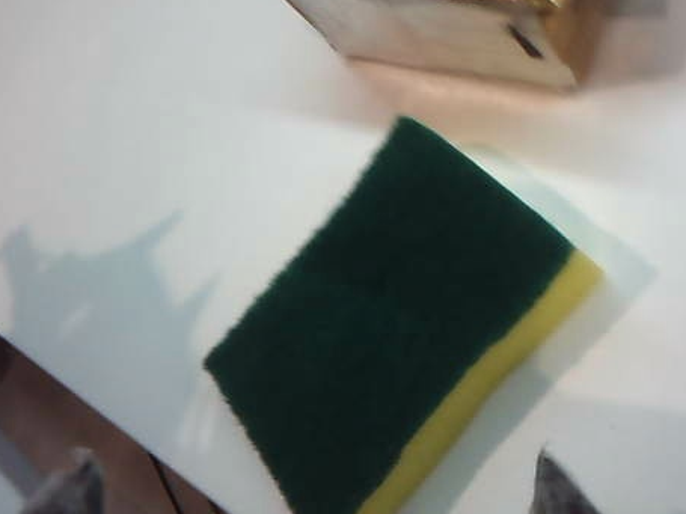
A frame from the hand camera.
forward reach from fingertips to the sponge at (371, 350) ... 7.7 cm
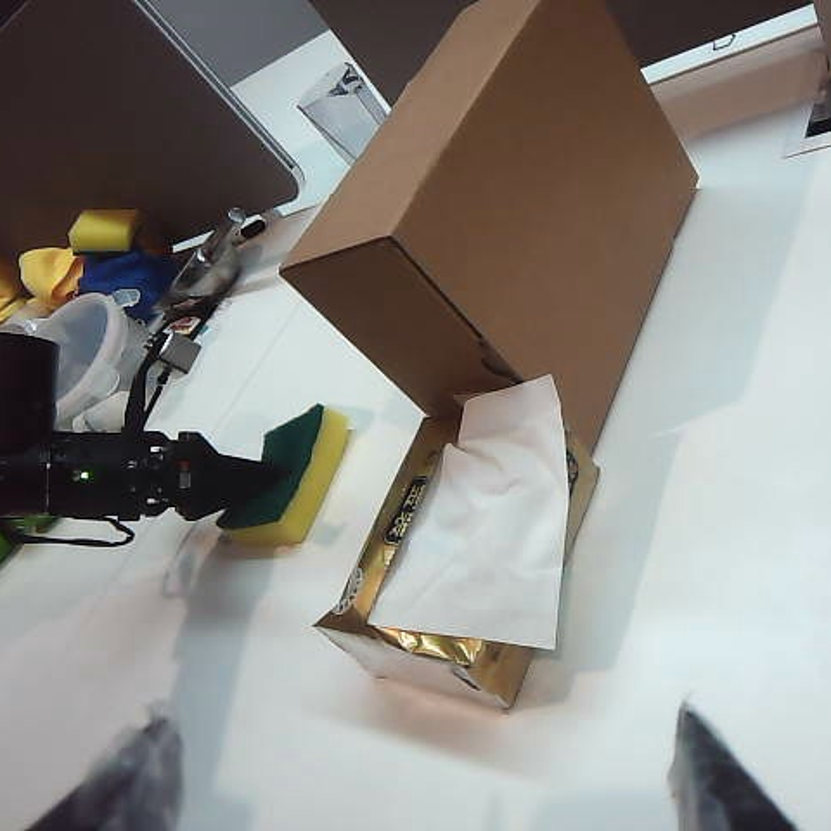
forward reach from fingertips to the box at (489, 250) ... 30.1 cm
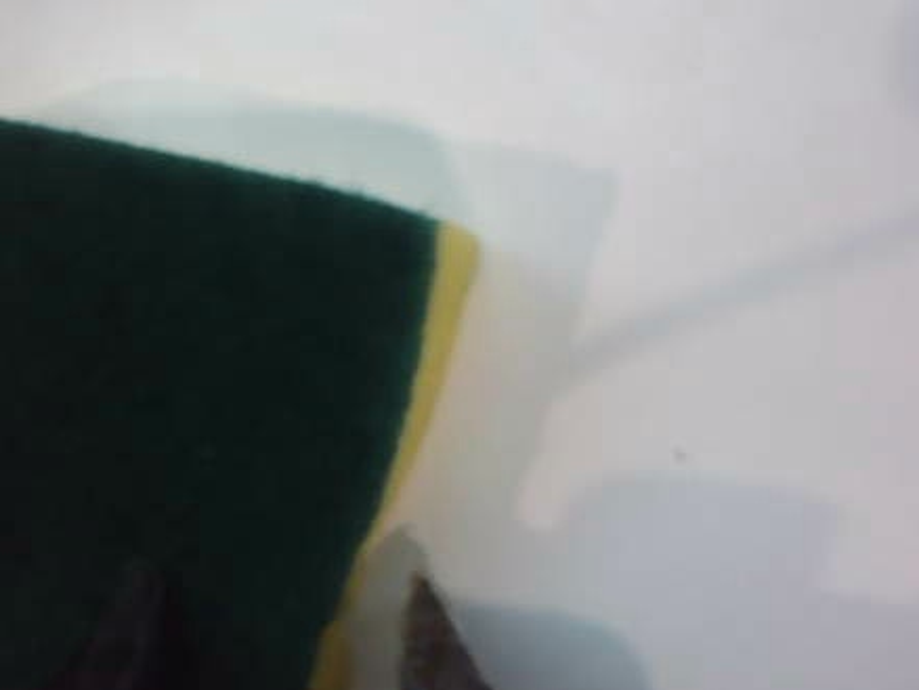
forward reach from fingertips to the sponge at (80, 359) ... 2.8 cm
